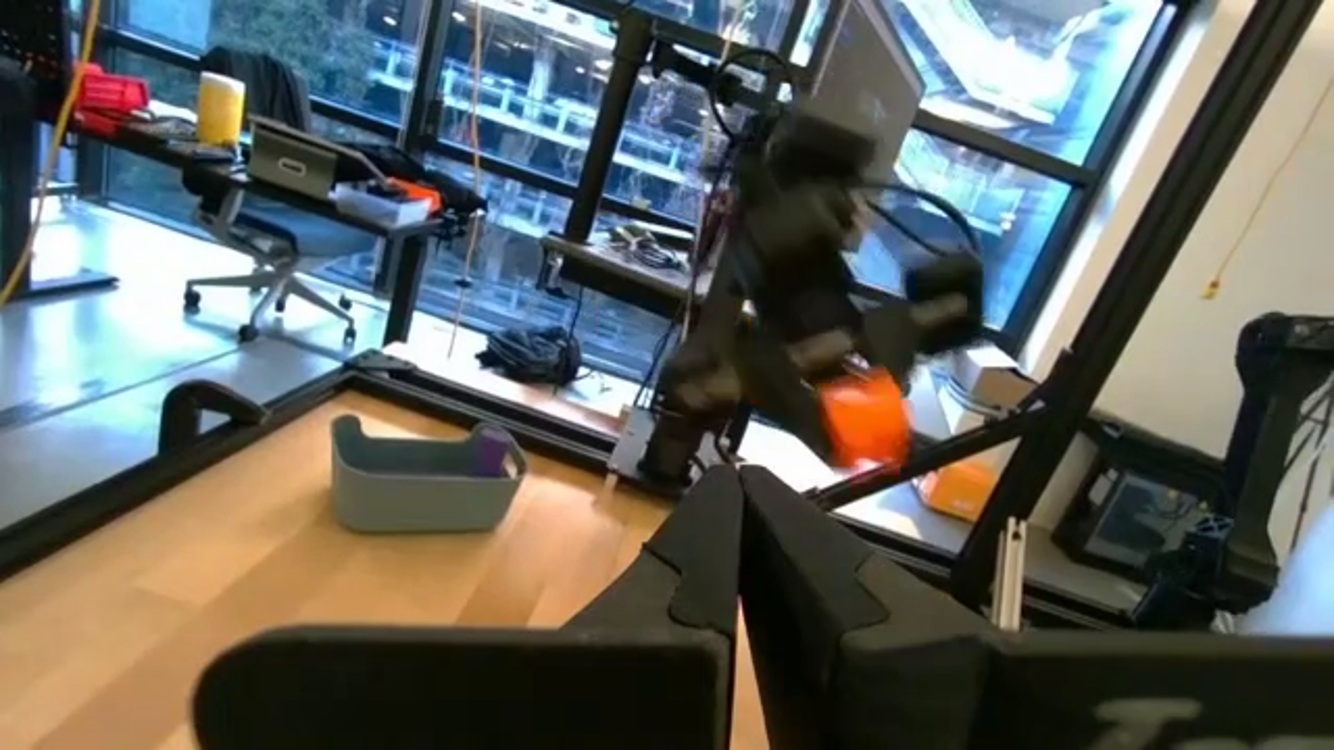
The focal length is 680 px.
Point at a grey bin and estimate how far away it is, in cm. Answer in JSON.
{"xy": [413, 486], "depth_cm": 52.7}
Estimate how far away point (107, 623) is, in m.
0.386
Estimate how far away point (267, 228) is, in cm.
268.9
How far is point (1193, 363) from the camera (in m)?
2.875
